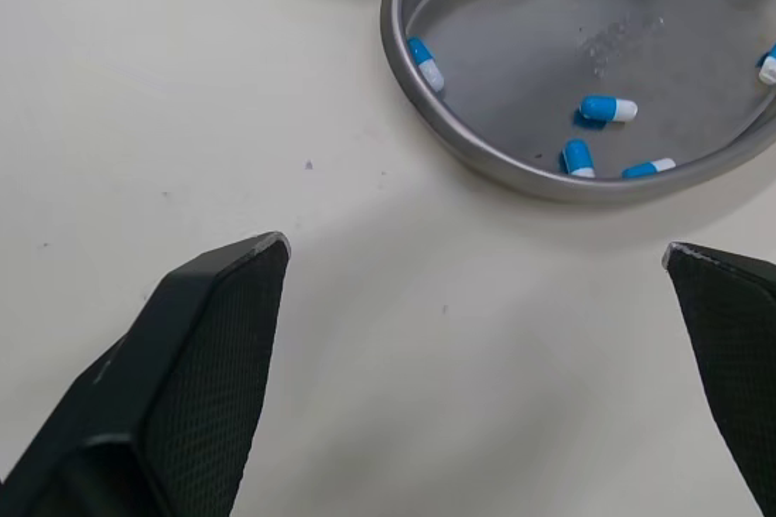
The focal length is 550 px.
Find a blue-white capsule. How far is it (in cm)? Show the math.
Location: (420, 52)
Endpoints: (411, 38), (441, 89)
Size in pixels = √((441 − 411)² + (89 − 38)²) = 59 px
Real size ≈ 1.9 cm
Depth = focal length × real size ÷ size in pixels = 550 × 1.9 ÷ 59 = 17.7 cm
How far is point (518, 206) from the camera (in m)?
0.171
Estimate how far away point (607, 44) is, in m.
0.200
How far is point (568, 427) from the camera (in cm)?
14.5
